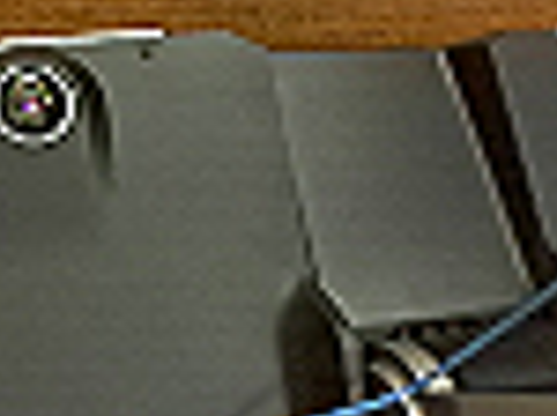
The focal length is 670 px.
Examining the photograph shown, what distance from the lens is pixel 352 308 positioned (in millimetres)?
489

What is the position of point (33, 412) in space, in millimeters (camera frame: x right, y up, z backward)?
(-146, -122, -387)

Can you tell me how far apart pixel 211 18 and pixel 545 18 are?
344 mm

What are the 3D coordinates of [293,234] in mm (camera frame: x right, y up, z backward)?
(10, -18, -467)

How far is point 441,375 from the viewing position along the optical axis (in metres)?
0.360

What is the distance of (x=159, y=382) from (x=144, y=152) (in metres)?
0.157

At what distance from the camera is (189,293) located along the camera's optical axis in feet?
1.426

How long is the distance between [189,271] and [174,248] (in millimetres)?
18

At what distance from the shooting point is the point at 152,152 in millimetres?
464

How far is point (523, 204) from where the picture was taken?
0.550m

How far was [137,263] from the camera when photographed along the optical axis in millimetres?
434

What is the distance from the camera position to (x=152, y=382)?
40.7 centimetres

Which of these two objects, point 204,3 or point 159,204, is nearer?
point 159,204

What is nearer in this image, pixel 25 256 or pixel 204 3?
pixel 25 256

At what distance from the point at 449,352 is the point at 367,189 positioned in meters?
0.180

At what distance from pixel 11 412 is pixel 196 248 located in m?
0.154

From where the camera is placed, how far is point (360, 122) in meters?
0.567

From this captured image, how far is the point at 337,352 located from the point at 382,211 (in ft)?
0.459

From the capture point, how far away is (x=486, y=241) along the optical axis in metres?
0.551

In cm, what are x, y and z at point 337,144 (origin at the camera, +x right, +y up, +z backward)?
(4.7, 5.0, -55.2)
